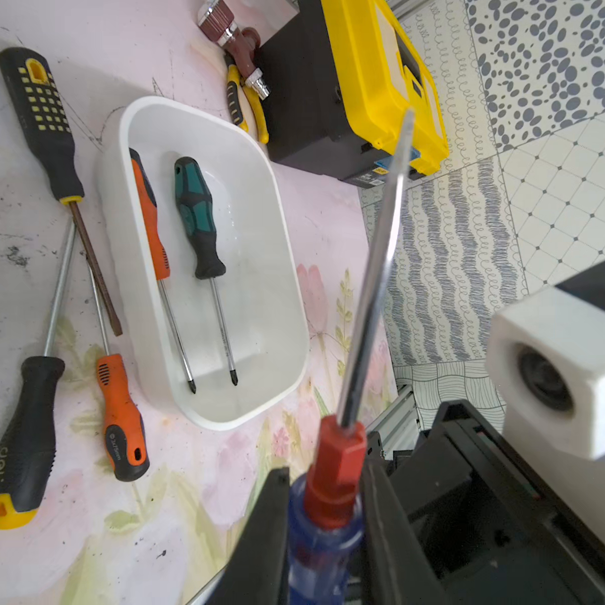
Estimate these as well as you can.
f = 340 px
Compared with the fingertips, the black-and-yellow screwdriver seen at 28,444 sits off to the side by seventeen centimetres to the left.
